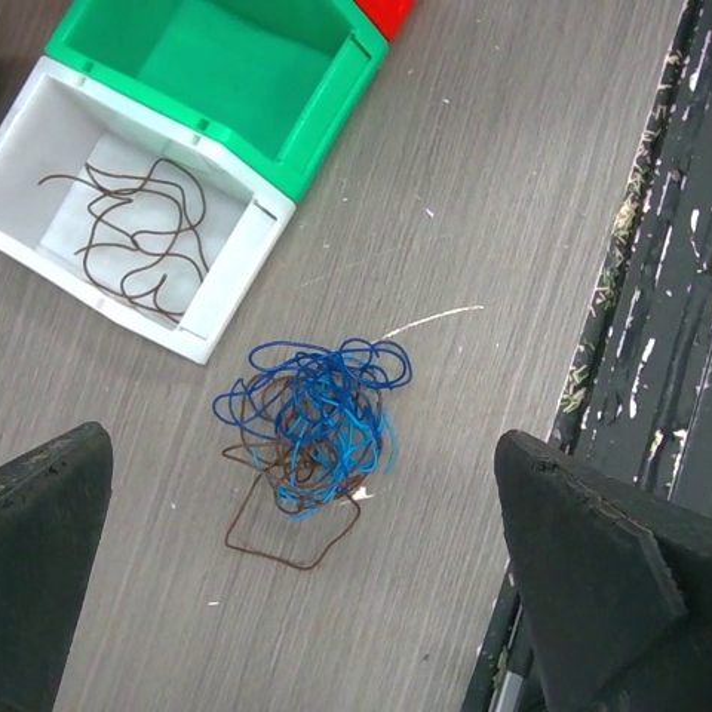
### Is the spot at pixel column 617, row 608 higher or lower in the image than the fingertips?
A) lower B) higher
A)

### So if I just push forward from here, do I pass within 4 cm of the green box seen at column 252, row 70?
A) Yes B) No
B)

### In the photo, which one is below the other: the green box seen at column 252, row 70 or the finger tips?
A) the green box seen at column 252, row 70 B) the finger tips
B)

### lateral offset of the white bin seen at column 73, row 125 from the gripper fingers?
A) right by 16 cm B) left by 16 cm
B)

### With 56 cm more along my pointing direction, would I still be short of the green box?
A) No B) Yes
A)

